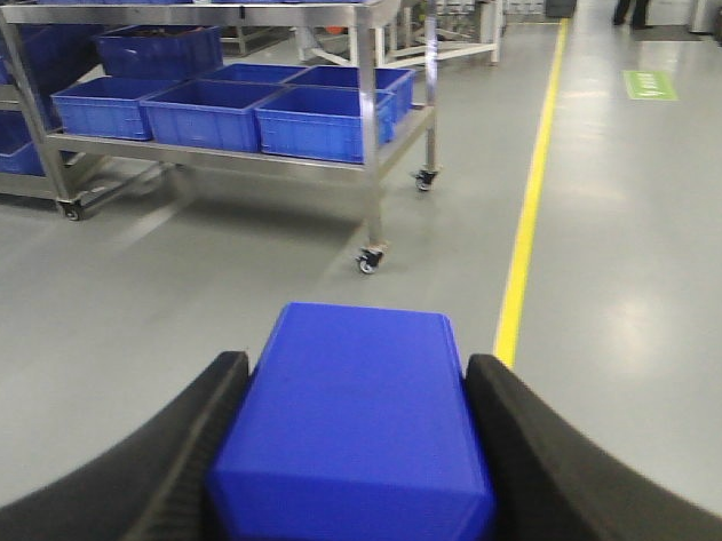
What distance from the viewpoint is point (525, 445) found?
0.084 meters

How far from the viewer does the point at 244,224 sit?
2.364m

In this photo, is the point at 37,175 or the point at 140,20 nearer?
the point at 140,20

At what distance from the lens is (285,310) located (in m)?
0.153

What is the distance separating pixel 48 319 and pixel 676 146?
2.906 m

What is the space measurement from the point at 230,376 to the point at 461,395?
44 millimetres

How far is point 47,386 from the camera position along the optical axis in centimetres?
159.5

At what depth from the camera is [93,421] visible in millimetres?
1477

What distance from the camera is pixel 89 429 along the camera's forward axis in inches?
57.29

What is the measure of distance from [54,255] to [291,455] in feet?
7.968

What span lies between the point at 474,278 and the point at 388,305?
33.6 centimetres

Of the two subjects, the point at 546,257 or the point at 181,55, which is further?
the point at 181,55

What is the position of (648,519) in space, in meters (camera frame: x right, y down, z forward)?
(0.033, 0.029, 0.066)

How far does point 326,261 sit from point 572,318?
86.7 centimetres

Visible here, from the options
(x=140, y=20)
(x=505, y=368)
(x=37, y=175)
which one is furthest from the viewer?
(x=37, y=175)

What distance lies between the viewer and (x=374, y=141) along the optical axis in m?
1.746

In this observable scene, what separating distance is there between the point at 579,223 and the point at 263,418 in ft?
7.623

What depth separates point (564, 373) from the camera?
1548mm

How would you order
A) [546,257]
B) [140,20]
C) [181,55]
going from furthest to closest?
[181,55]
[546,257]
[140,20]

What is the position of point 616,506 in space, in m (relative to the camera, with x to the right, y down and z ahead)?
(0.030, 0.028, 0.069)

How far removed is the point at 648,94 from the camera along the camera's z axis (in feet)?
11.899

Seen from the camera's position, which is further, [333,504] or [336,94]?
[336,94]

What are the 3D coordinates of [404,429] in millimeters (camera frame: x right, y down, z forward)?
(8, 28, 99)
